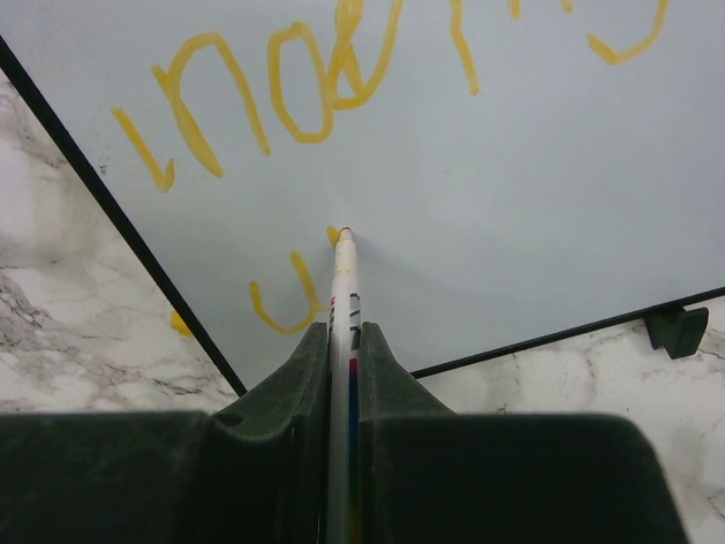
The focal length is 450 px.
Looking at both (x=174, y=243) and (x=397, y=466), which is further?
(x=174, y=243)

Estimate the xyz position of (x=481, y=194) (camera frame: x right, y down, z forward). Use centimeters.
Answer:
(4.7, -3.1, 18.0)

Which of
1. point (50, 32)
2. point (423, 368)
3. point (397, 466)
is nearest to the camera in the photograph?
point (397, 466)

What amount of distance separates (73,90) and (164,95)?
2.8 centimetres

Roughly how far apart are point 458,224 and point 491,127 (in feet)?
0.133

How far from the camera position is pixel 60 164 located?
0.963ft

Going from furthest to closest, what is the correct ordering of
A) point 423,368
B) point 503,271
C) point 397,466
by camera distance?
point 423,368 > point 503,271 > point 397,466

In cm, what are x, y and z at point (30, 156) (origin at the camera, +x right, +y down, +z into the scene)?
(-21.8, -7.6, 29.6)

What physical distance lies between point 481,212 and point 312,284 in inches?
3.03

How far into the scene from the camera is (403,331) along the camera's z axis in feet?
0.721

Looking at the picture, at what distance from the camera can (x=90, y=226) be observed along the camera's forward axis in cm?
28.8

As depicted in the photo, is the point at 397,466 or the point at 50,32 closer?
the point at 397,466

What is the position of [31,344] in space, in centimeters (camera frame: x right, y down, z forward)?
(-21.0, 4.6, 28.6)

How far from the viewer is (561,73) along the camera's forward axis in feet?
0.508

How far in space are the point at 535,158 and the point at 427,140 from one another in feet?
0.145

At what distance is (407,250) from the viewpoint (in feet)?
0.629

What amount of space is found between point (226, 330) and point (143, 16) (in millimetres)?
126

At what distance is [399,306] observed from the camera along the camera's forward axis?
8.25 inches

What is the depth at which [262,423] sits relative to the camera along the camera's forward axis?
0.072 meters

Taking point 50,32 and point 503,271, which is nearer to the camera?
point 50,32

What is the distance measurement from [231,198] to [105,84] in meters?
0.053

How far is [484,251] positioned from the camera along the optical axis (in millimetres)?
197

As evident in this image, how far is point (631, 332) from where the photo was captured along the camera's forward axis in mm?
249
